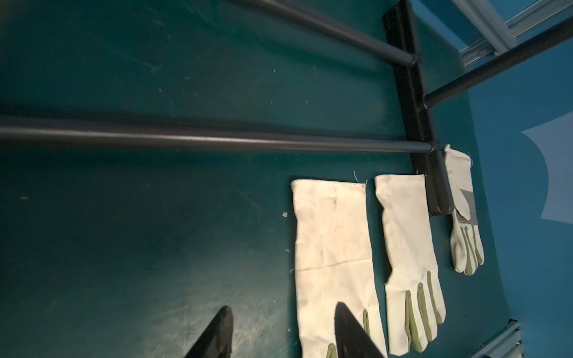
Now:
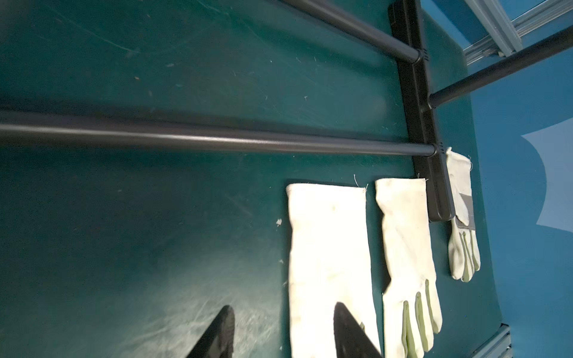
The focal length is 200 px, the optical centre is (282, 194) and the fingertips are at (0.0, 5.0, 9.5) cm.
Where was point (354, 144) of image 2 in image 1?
[353, 142]
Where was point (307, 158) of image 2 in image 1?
[310, 157]
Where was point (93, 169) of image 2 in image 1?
[122, 168]
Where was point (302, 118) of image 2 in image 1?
[304, 121]
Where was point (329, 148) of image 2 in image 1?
[329, 147]
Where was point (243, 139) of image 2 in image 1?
[247, 139]
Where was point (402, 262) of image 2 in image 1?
[403, 253]
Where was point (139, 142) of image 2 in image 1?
[155, 142]
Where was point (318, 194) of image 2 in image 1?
[320, 189]
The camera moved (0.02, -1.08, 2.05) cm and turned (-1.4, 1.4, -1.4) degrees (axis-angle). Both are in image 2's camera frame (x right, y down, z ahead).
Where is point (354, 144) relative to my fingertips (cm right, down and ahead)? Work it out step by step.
Match in image 1: (353, 142)
Lens distortion: small
Corrected for the turn = (353, 142) rotated by (1.4, -1.4, 1.4) degrees = (349, 139)
Parallax in x = 349 − 354 = -5 px, too small to triangulate
Depth by eye ≈ 24.2 cm
Right of the camera ≈ 8.7 cm
Down from the camera ≈ -5.6 cm
From the fingertips = (right, down, depth) − fingertips = (8.7, -5.6, 24.2) − (0.0, 5.0, 9.5) = (8.7, -10.6, 14.7) cm
Between the fingers? no
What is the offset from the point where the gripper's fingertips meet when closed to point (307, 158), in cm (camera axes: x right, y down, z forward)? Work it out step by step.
Match in image 1: (310, 157)
Lens distortion: small
Corrected for the turn = (310, 157) rotated by (1.4, -1.4, 1.4) degrees = (306, 153)
Parallax in y = 153 − 158 = -5 px, too small to triangulate
Depth by eye ≈ 23.4 cm
Right of the camera ≈ 2.9 cm
Down from the camera ≈ -3.9 cm
From the fingertips = (right, down, depth) − fingertips = (2.9, -3.9, 23.4) − (0.0, 5.0, 9.5) = (2.9, -8.9, 13.9) cm
Between the fingers? no
